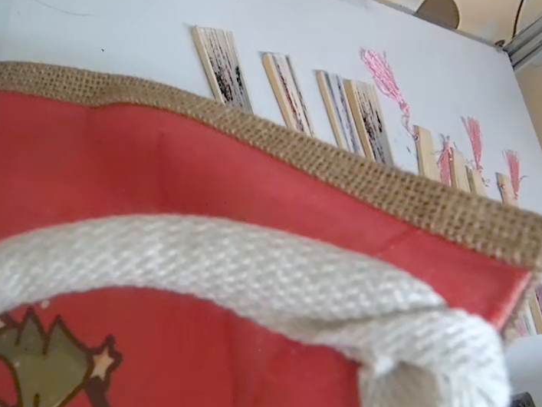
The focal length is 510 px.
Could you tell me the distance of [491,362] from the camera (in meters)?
0.078

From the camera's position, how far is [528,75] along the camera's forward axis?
913 mm

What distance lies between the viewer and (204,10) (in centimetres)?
53.1

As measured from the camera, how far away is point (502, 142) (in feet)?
2.508

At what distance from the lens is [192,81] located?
48.6 centimetres

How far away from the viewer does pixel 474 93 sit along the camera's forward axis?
777 millimetres

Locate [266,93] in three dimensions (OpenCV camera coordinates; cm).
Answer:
(-0.4, -10.0, 52.9)

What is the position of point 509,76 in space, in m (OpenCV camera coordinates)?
(0.389, -0.188, 0.858)

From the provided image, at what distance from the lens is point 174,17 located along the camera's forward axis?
0.506 meters

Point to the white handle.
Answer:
[180, 261]

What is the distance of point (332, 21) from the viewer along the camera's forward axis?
2.121 ft

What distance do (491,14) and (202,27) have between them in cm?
53.4
